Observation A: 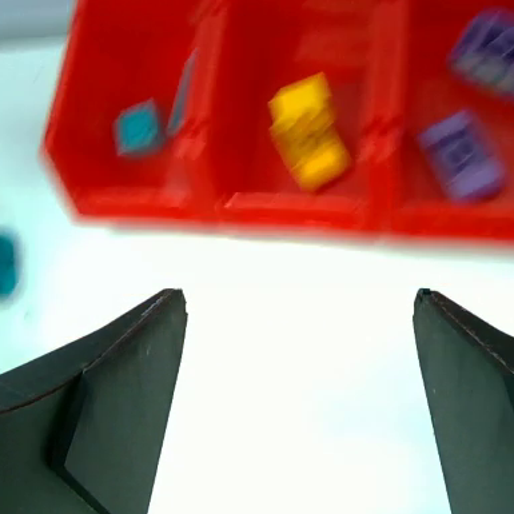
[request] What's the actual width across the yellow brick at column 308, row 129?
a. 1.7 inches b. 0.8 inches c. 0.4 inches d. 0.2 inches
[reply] a. 1.7 inches
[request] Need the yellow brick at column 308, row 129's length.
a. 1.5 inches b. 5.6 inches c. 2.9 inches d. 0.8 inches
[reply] c. 2.9 inches
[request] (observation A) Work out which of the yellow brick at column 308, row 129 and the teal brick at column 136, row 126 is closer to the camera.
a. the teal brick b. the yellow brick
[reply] b. the yellow brick
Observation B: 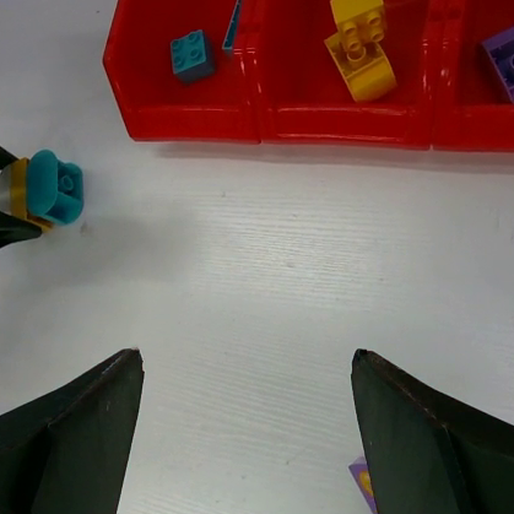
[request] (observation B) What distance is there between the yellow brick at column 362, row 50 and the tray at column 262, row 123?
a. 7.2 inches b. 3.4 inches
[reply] b. 3.4 inches
